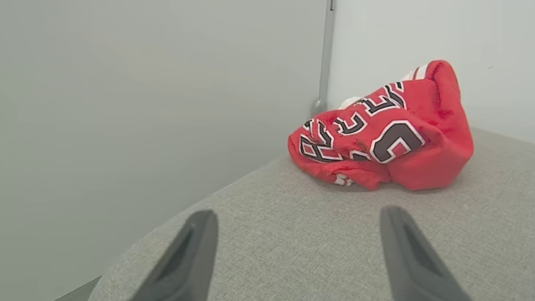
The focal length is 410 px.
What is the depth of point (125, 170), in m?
0.593
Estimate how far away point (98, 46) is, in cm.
49.8
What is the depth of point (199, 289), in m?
0.086
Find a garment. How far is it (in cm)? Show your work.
Pixel: (397, 138)
Edge pixels: (319, 179), (463, 111)
Size in pixels = √((463 - 319)² + (179 - 111)²) = 159 px
Physical size ≈ 15.2 cm
Distance = focal length × physical size / size in pixels = 410 × 15.2 / 159 = 39.2 cm
